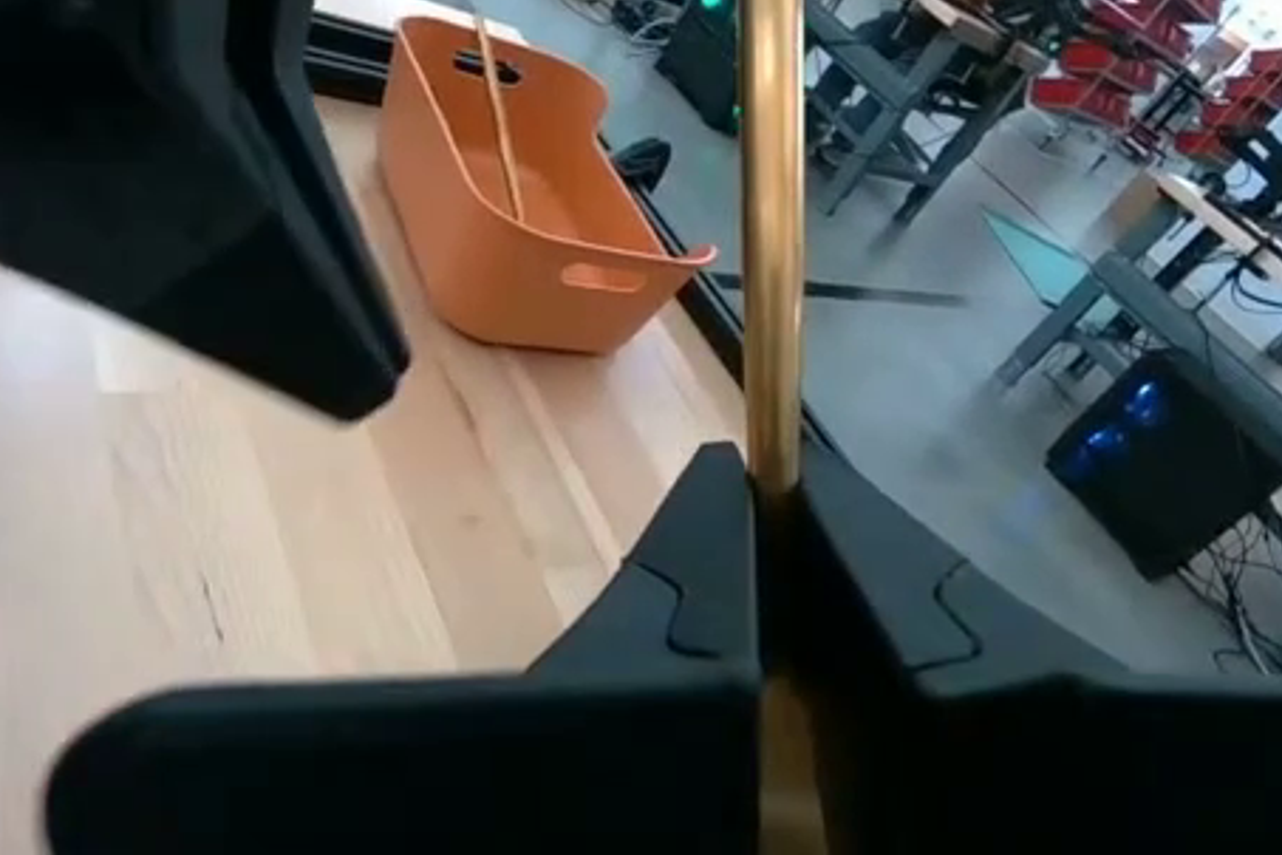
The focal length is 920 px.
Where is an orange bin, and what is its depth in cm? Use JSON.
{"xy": [558, 278], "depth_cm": 43.3}
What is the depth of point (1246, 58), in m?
4.313
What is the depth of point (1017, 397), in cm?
314.6
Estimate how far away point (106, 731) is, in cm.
3.5
